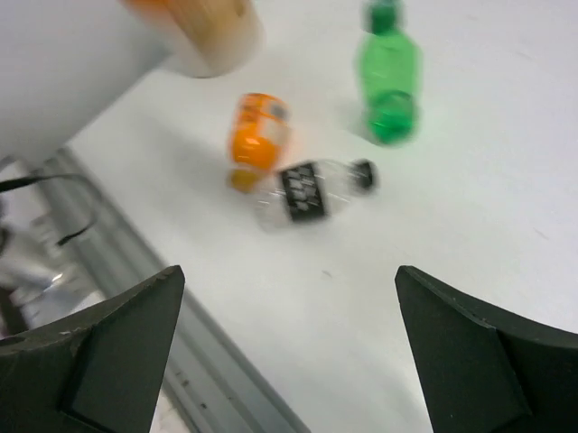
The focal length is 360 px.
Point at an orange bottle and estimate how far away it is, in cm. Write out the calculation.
Position in the image: (259, 137)
Edge pixels: (245, 191), (271, 95)
Size in the image = √((271 − 245)² + (191 − 95)²) = 99 px
True size ≈ 12.1 cm
Distance from the camera = focal length × true size ÷ size in the image = 360 × 12.1 ÷ 99 = 44.0 cm
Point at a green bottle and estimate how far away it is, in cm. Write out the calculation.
Position in the image: (388, 60)
Edge pixels: (359, 71), (416, 71)
Size in the image = 416 − 359 = 57 px
True size ≈ 5.6 cm
Distance from the camera = focal length × true size ÷ size in the image = 360 × 5.6 ÷ 57 = 35.4 cm
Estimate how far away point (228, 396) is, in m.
0.338
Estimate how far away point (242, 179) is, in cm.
43.0
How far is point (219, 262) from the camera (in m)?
0.419
